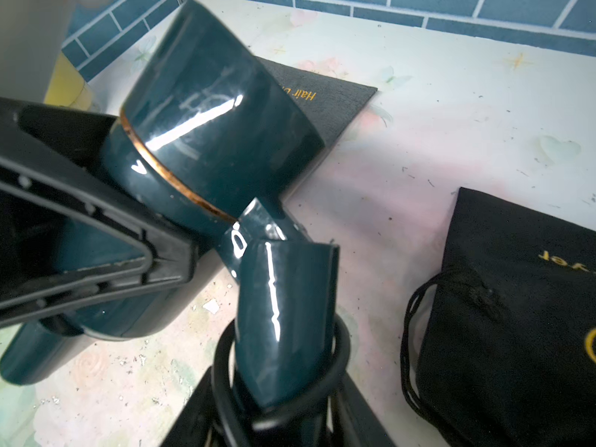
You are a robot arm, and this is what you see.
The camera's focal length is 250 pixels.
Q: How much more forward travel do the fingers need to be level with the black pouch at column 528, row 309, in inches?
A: 2.2 inches
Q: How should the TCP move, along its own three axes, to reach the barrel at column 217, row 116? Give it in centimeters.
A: Left: 1.5 centimeters, up: 8.3 centimeters and forward: 1.5 centimeters
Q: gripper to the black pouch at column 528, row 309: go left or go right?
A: Right
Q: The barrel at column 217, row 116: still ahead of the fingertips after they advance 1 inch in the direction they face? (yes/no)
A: No
